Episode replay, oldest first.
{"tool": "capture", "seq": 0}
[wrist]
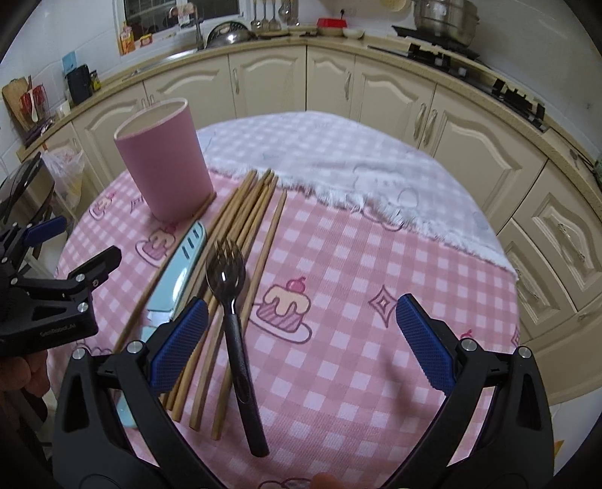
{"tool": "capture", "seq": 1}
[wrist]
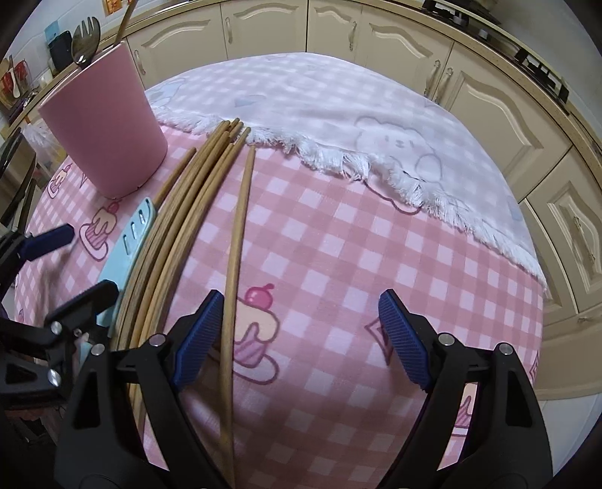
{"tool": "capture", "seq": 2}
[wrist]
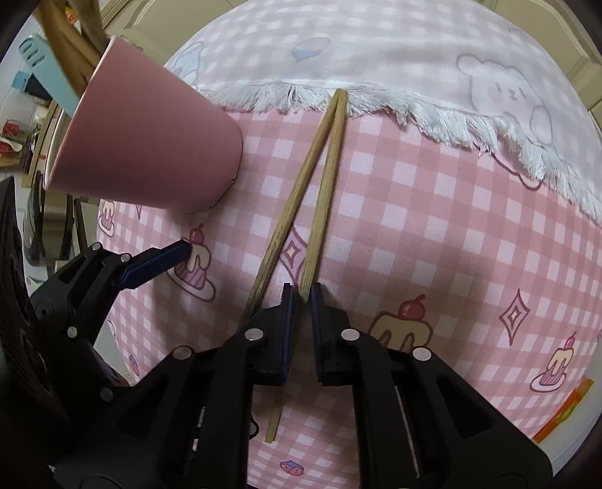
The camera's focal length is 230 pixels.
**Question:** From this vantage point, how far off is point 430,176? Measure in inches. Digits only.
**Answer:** 4.3

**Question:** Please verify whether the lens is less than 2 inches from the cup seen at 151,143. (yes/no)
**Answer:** no

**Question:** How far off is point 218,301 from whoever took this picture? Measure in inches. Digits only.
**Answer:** 5.8

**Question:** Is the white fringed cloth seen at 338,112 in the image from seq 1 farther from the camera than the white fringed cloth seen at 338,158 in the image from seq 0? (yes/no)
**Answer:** no

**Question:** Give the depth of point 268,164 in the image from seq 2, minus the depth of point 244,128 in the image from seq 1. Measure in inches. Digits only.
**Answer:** -1.5

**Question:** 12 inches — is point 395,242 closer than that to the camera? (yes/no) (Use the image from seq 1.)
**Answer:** yes

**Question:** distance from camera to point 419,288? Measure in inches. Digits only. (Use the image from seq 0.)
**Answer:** 7.0

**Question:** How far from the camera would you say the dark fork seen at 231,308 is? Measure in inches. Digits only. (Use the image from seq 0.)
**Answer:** 6.2

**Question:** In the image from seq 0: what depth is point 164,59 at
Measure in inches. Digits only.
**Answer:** 38.1

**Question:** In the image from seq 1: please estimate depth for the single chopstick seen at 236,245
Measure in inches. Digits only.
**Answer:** 5.2

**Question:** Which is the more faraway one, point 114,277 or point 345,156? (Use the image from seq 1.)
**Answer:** point 345,156

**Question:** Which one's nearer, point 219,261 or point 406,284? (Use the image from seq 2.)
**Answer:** point 406,284

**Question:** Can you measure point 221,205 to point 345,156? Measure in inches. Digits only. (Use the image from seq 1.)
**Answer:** 3.7

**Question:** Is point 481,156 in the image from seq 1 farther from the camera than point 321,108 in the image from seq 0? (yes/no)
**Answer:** no

